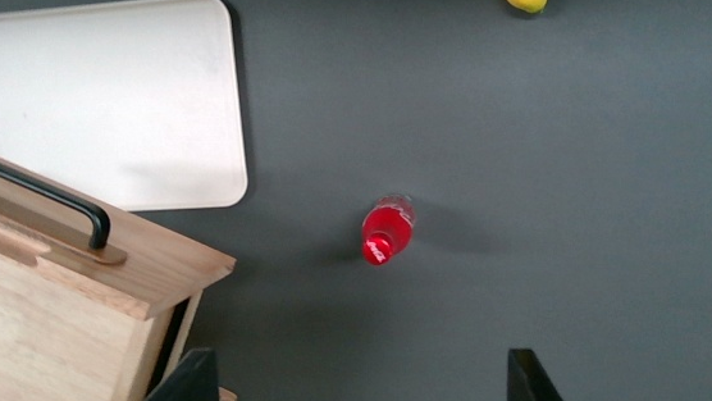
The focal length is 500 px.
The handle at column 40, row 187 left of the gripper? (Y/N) Y
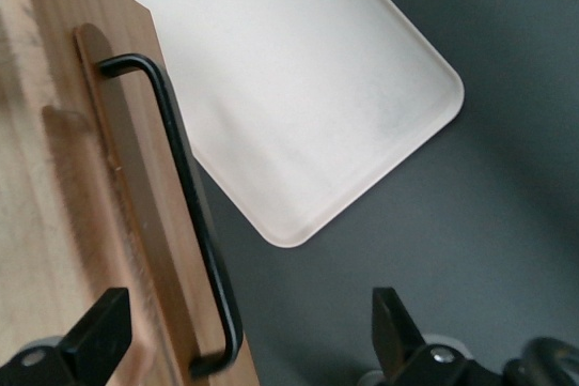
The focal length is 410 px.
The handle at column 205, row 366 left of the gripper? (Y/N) Y
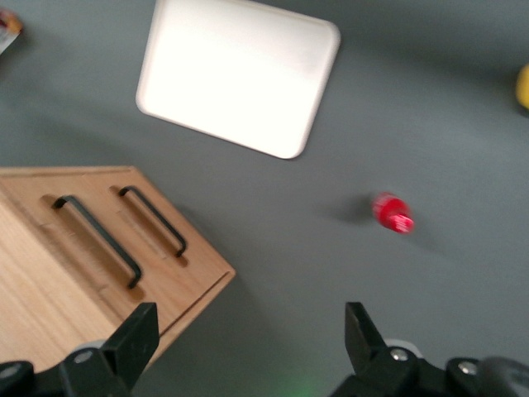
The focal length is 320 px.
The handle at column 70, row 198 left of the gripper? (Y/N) Y
